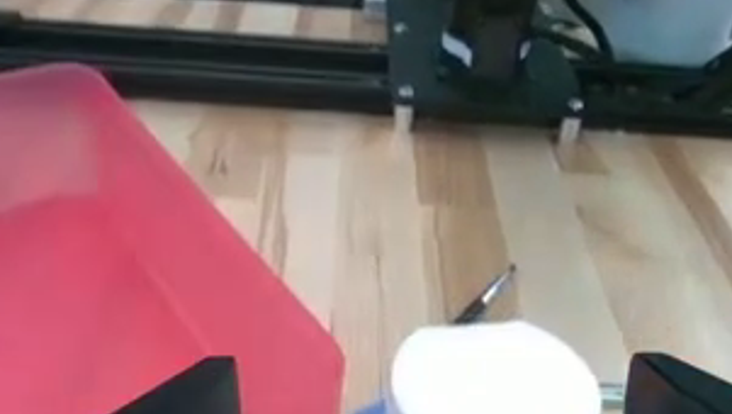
The camera is separated from point (x=567, y=176) by 46.9 cm.
The distance from the camera to point (x=54, y=40) is 54.1 cm.
A straight line from point (x=300, y=108) to point (x=494, y=147) would be 12.7 cm long.
Comparing point (x=113, y=388) and point (x=300, y=108), the more distant object is point (x=300, y=108).
Point (x=567, y=176) and point (x=54, y=40) are 35.1 cm apart.
Point (x=494, y=147) has a depth from the camera of 49.1 cm.
Looking through the camera, point (x=241, y=144) is about 47.3 cm away.
Point (x=728, y=361) is at a depth of 34.4 cm.
